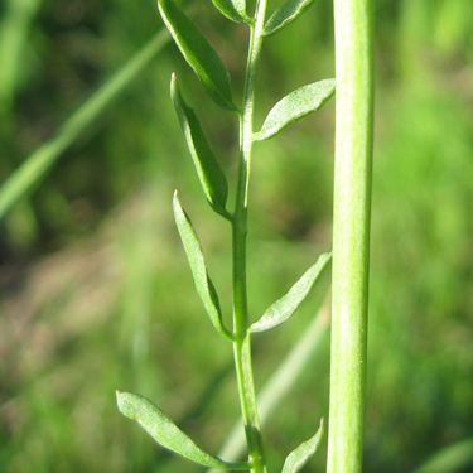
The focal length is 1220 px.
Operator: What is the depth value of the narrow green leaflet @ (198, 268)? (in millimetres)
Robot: approximately 108 mm
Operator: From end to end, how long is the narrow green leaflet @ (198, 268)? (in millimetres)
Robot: approximately 14 mm
